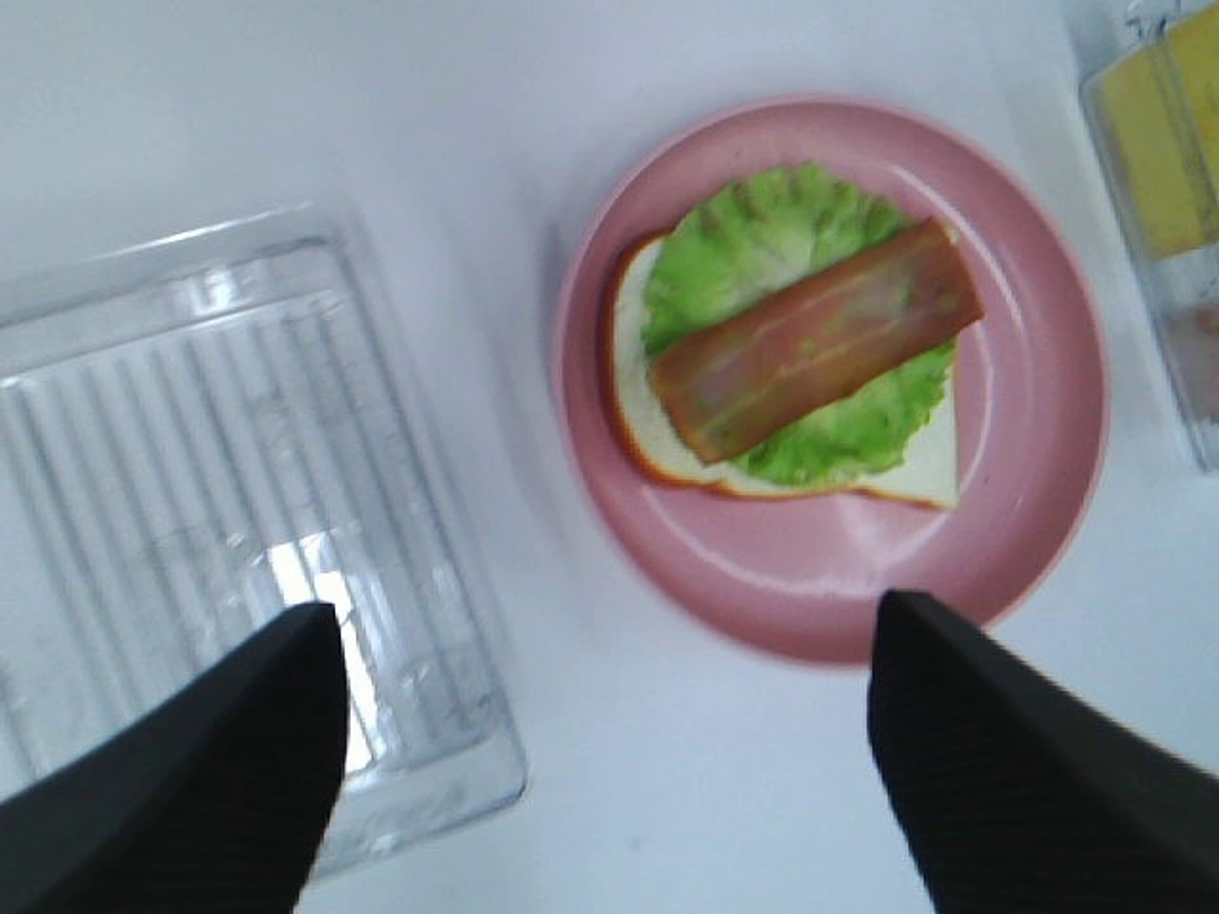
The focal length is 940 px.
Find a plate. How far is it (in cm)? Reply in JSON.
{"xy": [789, 576], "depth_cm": 35.3}
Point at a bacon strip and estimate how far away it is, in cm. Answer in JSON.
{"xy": [738, 379], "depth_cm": 32.4}
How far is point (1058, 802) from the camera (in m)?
0.08
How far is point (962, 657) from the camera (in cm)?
9.8
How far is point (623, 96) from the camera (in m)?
0.35
